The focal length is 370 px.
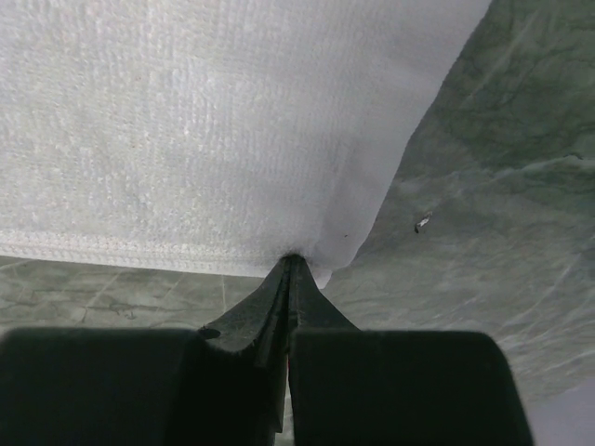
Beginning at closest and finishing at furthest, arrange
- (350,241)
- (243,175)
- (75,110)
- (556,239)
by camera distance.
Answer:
(75,110) → (243,175) → (350,241) → (556,239)

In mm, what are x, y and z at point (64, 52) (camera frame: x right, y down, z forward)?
(-59, -41, 88)

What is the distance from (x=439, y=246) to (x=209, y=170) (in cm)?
10.2

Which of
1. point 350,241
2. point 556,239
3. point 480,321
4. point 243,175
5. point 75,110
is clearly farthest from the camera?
point 480,321

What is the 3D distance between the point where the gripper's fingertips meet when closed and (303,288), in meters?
0.04

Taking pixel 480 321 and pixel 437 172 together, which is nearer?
pixel 437 172

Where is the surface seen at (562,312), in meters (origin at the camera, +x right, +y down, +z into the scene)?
(0.156, 0.055, 0.218)

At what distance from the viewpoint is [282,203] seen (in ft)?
0.42

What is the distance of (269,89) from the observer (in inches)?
3.97

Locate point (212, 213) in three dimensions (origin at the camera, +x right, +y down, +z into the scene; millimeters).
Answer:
(-32, -3, 127)

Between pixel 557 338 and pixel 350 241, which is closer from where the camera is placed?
pixel 350 241

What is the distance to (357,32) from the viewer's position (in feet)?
0.31

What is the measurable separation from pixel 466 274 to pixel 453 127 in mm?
86

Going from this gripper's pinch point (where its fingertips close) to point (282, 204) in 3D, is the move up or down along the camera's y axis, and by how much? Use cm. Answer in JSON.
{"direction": "up", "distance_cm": 2.4}

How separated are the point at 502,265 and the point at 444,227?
4.9 centimetres

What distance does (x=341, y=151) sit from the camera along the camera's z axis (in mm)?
117

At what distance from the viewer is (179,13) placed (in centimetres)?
8.6

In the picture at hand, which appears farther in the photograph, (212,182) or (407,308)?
(407,308)

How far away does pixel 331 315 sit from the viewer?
0.289ft

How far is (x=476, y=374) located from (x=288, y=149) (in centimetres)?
9.2

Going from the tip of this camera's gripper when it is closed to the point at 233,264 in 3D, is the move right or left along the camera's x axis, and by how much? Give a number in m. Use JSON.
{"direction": "left", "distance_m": 0.023}

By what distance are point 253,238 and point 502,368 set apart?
4.38 inches

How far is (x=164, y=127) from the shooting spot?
10.4 centimetres

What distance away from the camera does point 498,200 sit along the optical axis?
0.14m

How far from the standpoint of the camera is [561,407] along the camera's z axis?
1.152 feet

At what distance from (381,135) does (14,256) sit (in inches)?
5.27

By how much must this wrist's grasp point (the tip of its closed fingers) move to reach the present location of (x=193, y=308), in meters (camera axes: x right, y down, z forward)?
(-0.045, 0.021, 0.015)
